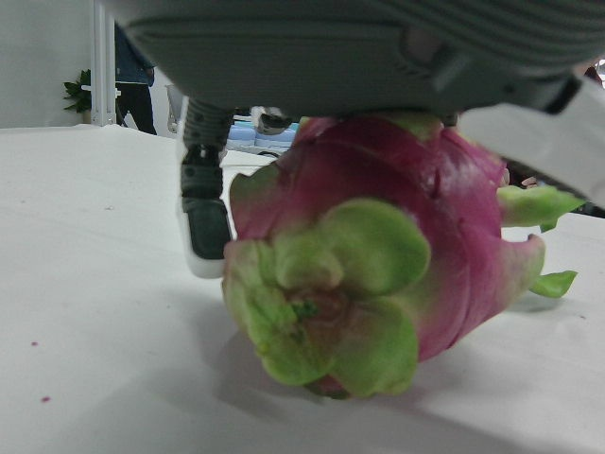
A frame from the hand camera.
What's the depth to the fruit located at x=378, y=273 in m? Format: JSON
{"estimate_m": 0.114}
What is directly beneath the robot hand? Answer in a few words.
A dragon fruit
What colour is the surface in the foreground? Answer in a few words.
White
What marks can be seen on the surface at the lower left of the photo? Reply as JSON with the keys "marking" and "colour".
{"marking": "small spots", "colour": "dark red"}
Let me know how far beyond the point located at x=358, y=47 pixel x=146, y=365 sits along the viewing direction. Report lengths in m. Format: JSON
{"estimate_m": 0.086}
